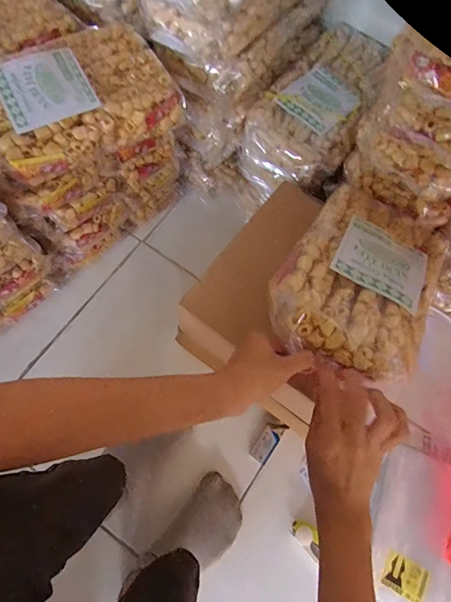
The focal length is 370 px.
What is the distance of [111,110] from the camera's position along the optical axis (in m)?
0.455

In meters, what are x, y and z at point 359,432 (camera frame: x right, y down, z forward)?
(0.115, 0.112, 0.319)

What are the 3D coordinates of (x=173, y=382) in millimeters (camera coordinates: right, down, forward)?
(-43, 68, 310)

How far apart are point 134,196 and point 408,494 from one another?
0.641m

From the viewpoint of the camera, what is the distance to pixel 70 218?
21.80 inches

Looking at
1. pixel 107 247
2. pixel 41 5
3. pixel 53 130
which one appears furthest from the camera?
pixel 107 247

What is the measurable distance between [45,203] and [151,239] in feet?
0.764

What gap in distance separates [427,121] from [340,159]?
0.150m

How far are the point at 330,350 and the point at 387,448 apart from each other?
0.097 m

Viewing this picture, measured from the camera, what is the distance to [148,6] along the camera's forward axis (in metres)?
0.474

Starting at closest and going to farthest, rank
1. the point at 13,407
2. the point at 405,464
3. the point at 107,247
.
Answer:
the point at 13,407
the point at 405,464
the point at 107,247

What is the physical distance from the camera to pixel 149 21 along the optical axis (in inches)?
19.38

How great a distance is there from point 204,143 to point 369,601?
24.50 inches

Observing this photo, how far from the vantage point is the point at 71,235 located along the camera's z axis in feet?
1.903

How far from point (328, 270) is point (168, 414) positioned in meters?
0.216

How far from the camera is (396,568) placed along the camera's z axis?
0.531m

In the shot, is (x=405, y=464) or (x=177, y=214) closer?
(x=405, y=464)

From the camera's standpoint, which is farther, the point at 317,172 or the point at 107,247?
the point at 107,247

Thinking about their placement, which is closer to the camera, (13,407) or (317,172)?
(13,407)

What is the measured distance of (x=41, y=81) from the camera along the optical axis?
437 mm

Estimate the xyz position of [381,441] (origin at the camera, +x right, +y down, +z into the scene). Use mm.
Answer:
(135, 122, 322)

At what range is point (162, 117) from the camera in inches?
18.87

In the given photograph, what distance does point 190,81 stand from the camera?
21.05 inches
